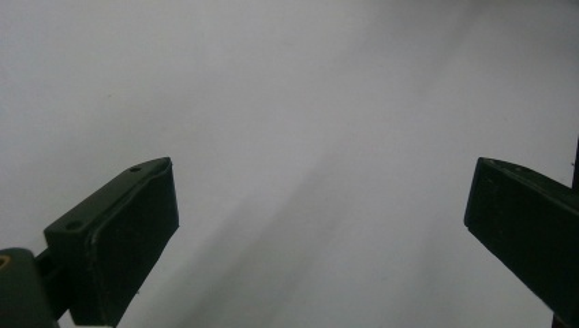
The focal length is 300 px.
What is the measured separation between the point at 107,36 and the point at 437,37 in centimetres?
23.7

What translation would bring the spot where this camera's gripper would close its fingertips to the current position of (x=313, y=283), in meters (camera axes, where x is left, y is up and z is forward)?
(-0.001, -0.046, 0.020)

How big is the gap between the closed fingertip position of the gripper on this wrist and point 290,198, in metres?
0.04

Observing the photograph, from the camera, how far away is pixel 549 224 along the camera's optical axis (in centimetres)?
6.3

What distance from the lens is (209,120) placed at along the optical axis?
0.16m

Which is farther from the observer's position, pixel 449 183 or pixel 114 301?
pixel 449 183

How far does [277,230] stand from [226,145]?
0.172 feet

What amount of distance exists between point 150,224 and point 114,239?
0.045 feet

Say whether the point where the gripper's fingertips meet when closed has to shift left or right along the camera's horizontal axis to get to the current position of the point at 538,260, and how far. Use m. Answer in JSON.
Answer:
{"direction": "right", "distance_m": 0.046}

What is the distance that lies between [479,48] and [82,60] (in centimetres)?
28.4

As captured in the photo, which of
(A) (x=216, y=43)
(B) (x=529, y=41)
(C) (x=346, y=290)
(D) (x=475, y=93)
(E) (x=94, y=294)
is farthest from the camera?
(B) (x=529, y=41)

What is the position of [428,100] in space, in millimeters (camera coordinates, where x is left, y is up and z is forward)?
(-94, 43, 201)

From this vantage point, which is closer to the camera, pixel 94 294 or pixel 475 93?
pixel 94 294

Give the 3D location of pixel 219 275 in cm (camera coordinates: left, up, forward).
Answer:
(3.0, -4.8, 12.8)

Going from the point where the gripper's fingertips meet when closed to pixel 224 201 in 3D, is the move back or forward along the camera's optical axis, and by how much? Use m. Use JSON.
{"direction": "forward", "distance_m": 0.030}

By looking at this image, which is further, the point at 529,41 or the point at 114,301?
the point at 529,41

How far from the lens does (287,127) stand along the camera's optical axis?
6.69 inches

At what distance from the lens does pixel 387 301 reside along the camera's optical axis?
0.14m

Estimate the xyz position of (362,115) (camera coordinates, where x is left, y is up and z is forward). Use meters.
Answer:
(-0.045, 0.030, 0.185)

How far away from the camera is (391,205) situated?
0.16 meters

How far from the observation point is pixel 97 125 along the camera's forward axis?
0.15m

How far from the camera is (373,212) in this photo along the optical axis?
155 mm

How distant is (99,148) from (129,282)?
99 millimetres

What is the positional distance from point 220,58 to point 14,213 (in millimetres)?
129

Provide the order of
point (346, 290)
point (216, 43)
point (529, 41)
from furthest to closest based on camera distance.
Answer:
point (529, 41), point (216, 43), point (346, 290)

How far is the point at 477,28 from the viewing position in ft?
0.83

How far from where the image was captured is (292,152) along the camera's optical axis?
0.16 metres
